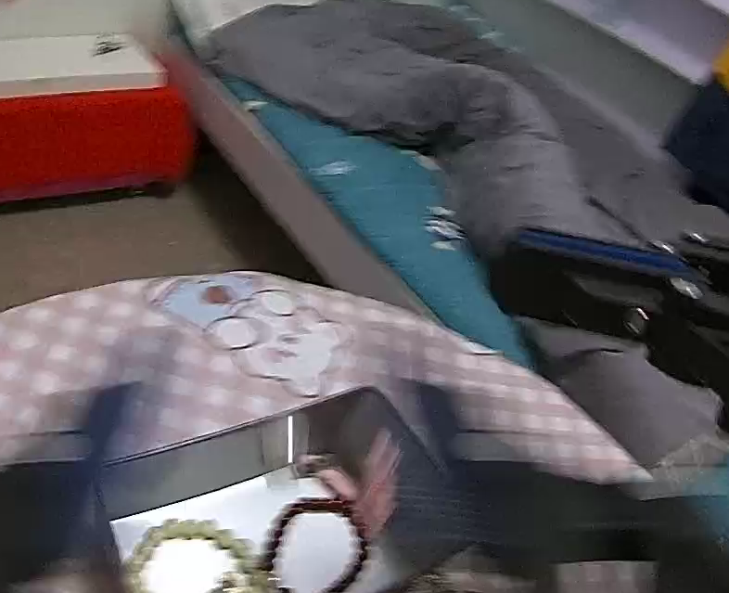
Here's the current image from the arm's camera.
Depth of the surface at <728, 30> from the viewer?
The depth is 1326 mm.
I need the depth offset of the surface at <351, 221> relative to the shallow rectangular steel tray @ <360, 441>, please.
Approximately 748 mm.
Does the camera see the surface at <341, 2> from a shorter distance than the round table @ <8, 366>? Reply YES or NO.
NO
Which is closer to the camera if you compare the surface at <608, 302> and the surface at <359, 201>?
Closer: the surface at <608, 302>
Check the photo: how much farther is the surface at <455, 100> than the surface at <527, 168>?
Estimated 195 mm.
